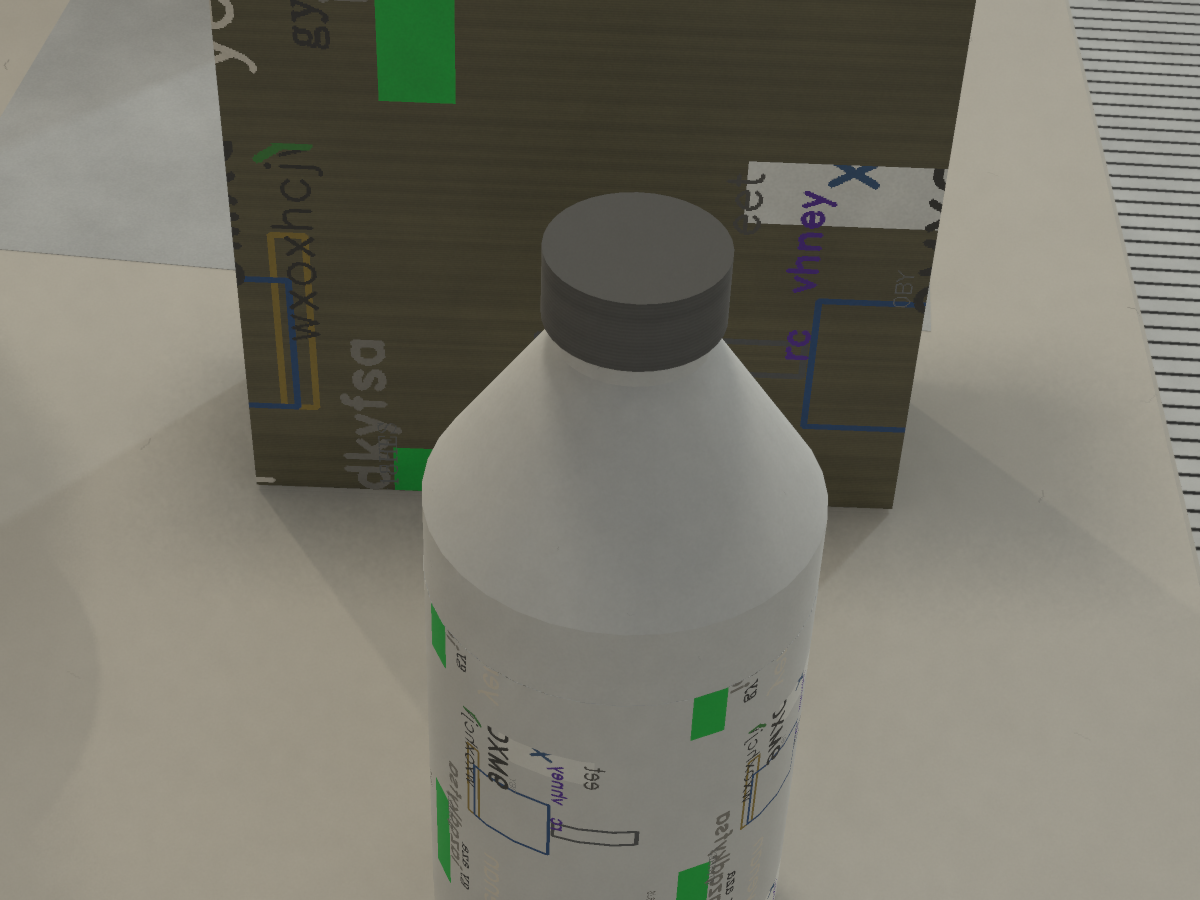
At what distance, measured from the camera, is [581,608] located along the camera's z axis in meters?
0.338

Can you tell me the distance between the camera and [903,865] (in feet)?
1.477

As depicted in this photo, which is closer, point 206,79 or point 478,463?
point 478,463

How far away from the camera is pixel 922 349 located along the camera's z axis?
0.585m

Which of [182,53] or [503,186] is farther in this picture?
[182,53]

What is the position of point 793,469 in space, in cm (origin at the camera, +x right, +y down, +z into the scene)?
(3.2, 0.3, 35.4)

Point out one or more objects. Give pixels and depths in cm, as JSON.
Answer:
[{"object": "bottle", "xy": [619, 586], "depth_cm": 33.7}]

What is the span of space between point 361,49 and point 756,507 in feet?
0.533

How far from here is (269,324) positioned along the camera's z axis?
1.641ft

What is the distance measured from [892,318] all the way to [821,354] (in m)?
0.019

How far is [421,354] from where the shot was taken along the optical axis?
505 mm

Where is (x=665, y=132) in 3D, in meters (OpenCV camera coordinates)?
(0.014, -0.069, 0.463)

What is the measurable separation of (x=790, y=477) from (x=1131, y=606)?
0.189 m

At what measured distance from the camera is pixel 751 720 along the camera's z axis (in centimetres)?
36.3

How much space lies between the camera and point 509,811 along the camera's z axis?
374 millimetres

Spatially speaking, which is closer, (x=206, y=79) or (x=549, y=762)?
(x=549, y=762)

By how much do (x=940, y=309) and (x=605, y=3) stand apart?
0.625 ft

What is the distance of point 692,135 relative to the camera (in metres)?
0.464
